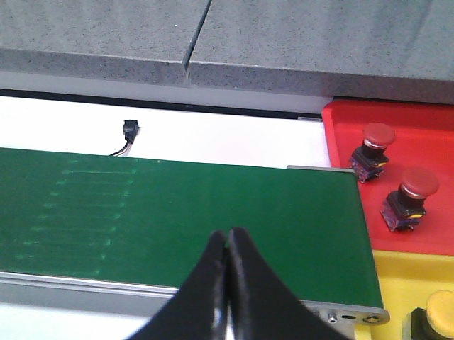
Is the claw right of the yellow tray @ (x=410, y=276)? no
Please indicate whether the gripper jaws are to the right or left of the small black connector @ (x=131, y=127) in the image. right
With the small black connector as the goal, is the required motion of the yellow button @ (x=440, y=302) to the left or to the right in the image? left
Which lateral direction in the image, right or left, should the red-domed button @ (x=379, y=134) be shifted to align with the gripper? left
